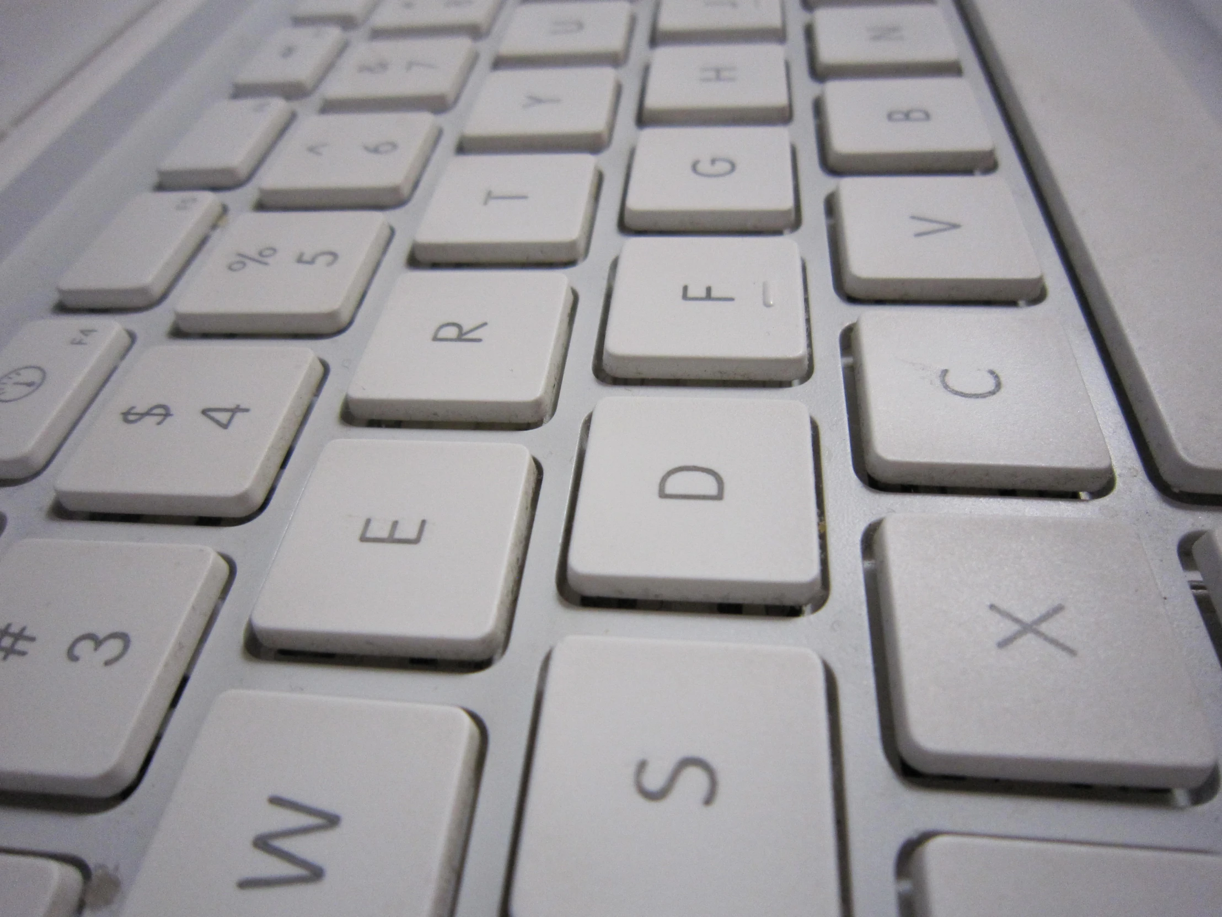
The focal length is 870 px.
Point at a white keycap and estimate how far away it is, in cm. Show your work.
Location: (1035, 653)
Opposite edges: (874, 550), (1214, 758)
Size in the image = sqrt((1214 - 874)**2 + (758 - 550)**2) = 399 px
True size ~ 2.0 cm
Depth = focal length * true size / size in the image = 870 * 2.0 / 399 = 4.4 cm
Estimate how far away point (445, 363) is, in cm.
5.7
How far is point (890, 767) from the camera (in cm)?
4.1
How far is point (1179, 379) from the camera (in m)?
0.051
